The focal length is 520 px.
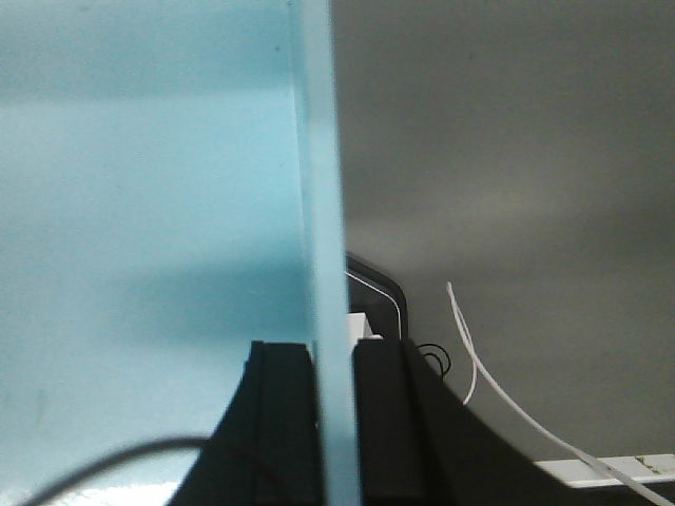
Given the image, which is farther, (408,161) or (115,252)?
(408,161)

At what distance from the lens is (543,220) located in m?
0.998

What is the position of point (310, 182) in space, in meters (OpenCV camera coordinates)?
(-0.005, -0.011, 0.109)

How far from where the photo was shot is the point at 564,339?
1.030 m

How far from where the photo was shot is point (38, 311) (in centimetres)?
17.0

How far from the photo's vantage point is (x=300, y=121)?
4.84 inches

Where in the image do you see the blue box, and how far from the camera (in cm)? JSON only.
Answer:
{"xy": [148, 211], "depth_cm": 16.8}

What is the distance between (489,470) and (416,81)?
1.008 metres

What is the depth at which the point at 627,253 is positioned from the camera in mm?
1073

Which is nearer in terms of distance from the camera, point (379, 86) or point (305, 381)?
point (305, 381)

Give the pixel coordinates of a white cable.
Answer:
[497, 390]

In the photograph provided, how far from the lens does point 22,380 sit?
0.172 meters

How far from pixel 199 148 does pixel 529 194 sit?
919 mm

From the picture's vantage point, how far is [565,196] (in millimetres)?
998

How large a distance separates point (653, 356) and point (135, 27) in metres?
1.329

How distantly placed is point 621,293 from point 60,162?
113.0cm

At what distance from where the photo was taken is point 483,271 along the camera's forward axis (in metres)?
1.014

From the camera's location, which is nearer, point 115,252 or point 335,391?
point 335,391

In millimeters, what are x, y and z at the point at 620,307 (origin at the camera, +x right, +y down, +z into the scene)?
(581, 148, 1078)
